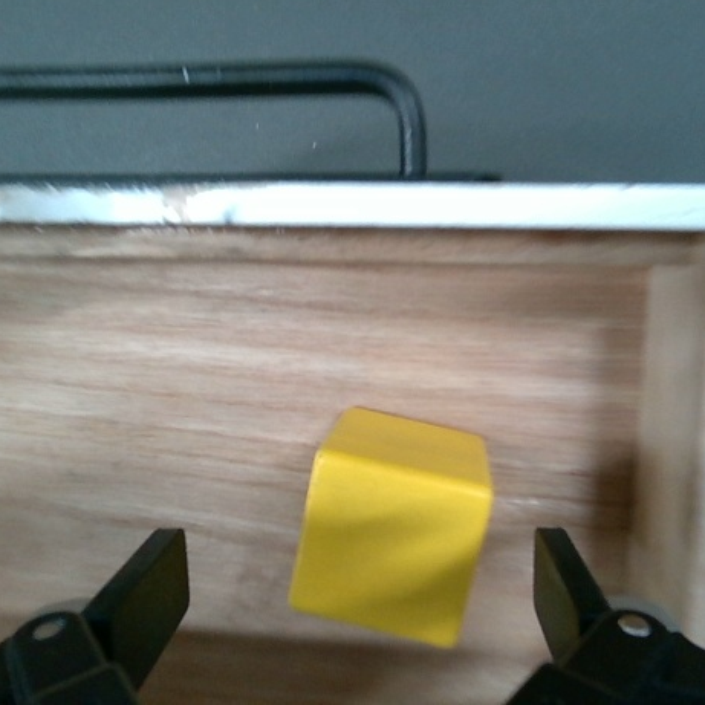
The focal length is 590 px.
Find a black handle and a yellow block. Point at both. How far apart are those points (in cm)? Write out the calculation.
Black handle: pixel (308, 78), depth ≈ 16.6 cm
Yellow block: pixel (399, 502), depth ≈ 16.0 cm
Difference across the image ≈ 12.0 cm
Depth difference = 16.6 − 16.0 = 0.6 cm
Straight-line distance = √(difference across the image² + depth difference²) = √(12.0² + 0.6²) = 12.0 cm
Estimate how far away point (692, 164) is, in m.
0.291
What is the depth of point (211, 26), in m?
0.298
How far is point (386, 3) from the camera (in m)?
0.288
